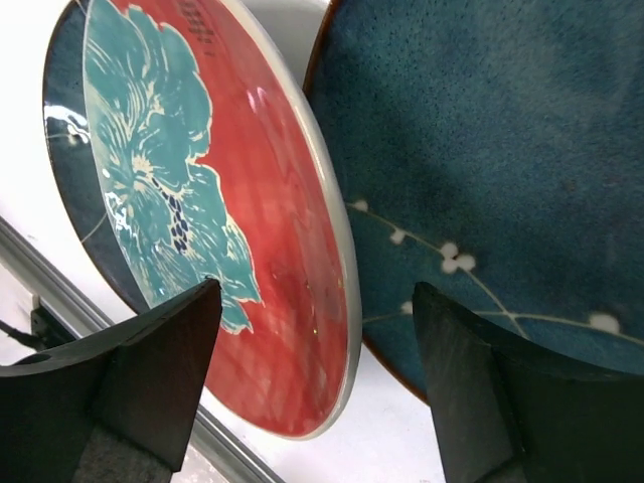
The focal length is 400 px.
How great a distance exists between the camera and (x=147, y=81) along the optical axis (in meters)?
0.187

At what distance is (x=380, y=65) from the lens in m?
0.136

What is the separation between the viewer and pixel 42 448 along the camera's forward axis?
0.200ft

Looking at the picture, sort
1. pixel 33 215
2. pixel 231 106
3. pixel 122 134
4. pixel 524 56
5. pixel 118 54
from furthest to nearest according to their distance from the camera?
pixel 33 215 → pixel 122 134 → pixel 118 54 → pixel 231 106 → pixel 524 56

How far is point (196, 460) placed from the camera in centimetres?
35.7

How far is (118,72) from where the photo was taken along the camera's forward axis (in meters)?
0.196

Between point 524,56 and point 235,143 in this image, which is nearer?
point 524,56

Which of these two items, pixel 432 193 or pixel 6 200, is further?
pixel 6 200

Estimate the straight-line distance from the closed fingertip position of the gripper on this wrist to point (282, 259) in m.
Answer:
0.021

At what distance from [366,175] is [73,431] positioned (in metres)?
0.120

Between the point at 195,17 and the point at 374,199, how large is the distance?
0.091m

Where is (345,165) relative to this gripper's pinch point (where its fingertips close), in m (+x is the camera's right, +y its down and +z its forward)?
(0.012, -0.048, 0.005)

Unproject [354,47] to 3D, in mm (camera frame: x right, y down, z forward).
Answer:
(8, -65, 134)

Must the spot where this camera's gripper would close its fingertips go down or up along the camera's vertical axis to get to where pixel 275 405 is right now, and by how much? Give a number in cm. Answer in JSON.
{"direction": "down", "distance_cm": 6.0}

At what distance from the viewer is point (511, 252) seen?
0.148 m

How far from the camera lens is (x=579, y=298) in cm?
14.2

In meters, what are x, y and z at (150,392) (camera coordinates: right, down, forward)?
(-0.042, 0.036, 0.092)

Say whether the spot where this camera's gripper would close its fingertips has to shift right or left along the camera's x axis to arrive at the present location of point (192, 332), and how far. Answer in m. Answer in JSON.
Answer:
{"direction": "left", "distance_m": 0.036}

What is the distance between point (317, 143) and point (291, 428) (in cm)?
13.0

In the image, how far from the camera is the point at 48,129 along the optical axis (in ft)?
0.852

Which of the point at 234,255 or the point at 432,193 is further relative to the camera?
the point at 234,255

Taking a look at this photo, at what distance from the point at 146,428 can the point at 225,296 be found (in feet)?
0.414

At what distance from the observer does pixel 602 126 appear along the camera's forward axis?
0.121 m

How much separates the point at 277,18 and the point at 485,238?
13.5 centimetres

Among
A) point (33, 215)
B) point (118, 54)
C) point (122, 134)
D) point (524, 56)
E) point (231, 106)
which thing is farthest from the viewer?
point (33, 215)

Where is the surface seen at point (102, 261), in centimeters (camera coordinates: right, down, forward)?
(-16.5, 1.6, 28.4)
